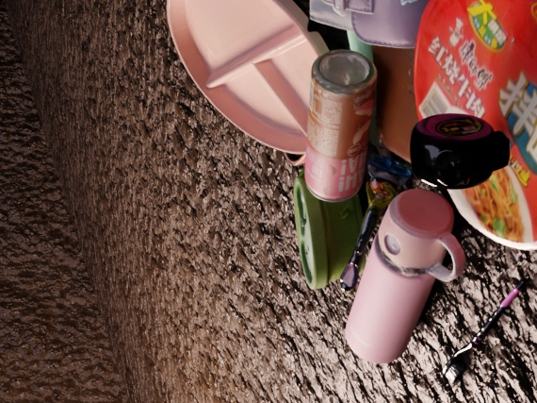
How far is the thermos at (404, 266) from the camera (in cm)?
79.5
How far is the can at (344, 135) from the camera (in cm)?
78.6
